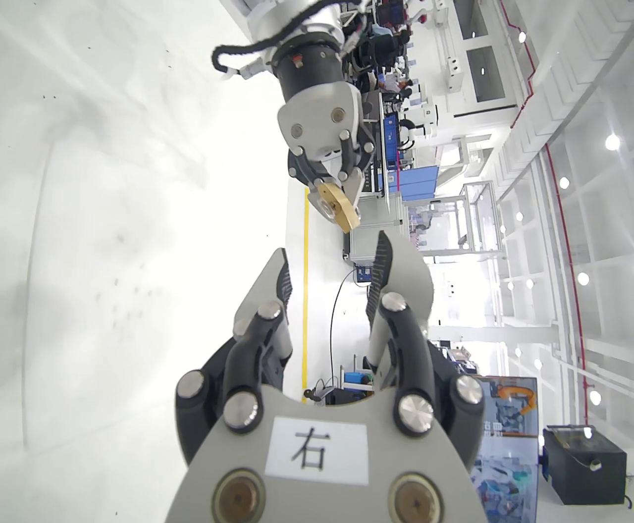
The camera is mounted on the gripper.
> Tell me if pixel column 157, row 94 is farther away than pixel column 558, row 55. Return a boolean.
false
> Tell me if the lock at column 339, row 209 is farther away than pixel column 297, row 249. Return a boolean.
false
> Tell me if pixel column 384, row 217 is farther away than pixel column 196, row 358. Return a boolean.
true
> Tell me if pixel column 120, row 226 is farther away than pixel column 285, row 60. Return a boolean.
true
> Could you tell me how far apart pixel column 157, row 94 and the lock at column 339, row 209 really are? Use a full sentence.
Measured in 3D, the distance from pixel column 157, row 94 to the lock at column 339, row 209 is 12.2 inches.
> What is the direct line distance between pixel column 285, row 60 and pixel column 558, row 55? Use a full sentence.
The distance of pixel column 285, row 60 from pixel column 558, row 55 is about 245.6 inches.
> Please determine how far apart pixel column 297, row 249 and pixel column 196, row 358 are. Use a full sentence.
The Euclidean distance from pixel column 297, row 249 to pixel column 196, row 358 measures 72.9 inches.
